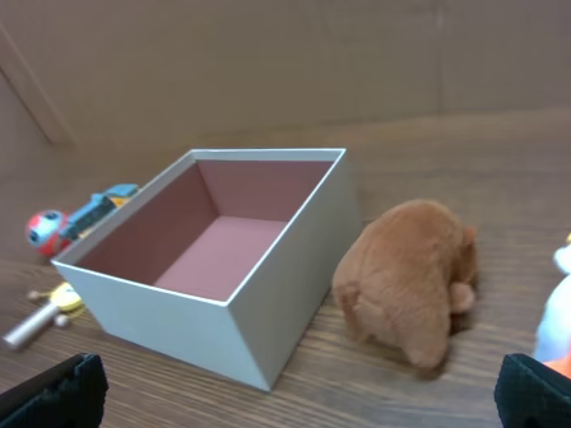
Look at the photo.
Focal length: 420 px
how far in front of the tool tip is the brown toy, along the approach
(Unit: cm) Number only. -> 15.0
